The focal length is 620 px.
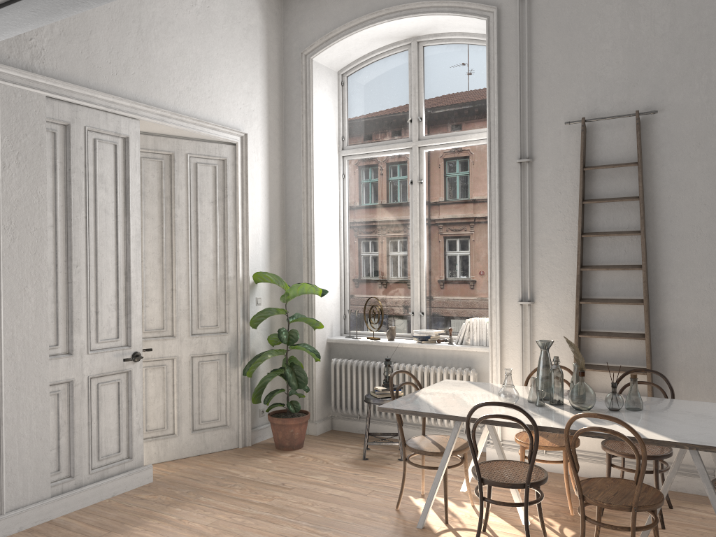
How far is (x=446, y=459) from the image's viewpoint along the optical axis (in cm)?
382

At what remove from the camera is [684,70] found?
14.7 feet

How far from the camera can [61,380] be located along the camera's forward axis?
423 cm

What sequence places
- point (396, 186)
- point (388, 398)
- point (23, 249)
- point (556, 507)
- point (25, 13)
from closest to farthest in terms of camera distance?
point (25, 13) < point (23, 249) < point (556, 507) < point (388, 398) < point (396, 186)

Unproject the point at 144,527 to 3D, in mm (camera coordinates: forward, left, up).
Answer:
(3972, 1368, -1625)

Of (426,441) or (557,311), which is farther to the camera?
(557,311)

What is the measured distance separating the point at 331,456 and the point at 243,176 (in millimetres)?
2666

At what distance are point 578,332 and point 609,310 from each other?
0.93 feet

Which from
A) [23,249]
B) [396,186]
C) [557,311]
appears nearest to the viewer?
[23,249]

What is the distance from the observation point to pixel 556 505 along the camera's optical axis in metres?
4.27

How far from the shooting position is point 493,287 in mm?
5215

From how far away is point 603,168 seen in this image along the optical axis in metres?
4.77

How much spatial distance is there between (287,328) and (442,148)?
2.37 m

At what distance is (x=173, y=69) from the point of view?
16.7 feet

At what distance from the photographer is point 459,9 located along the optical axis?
5.35 meters

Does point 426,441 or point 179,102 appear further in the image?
point 179,102

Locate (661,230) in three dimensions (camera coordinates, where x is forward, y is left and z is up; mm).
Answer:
(4567, -2233, 320)

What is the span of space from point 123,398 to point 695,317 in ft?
14.0

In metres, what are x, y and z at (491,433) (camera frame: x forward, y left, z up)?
(4.05, -0.87, -1.05)

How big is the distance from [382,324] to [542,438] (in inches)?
84.3

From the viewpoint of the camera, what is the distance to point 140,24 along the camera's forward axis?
15.7ft

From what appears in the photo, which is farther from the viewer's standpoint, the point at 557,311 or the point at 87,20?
the point at 557,311

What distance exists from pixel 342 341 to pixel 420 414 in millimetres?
2574
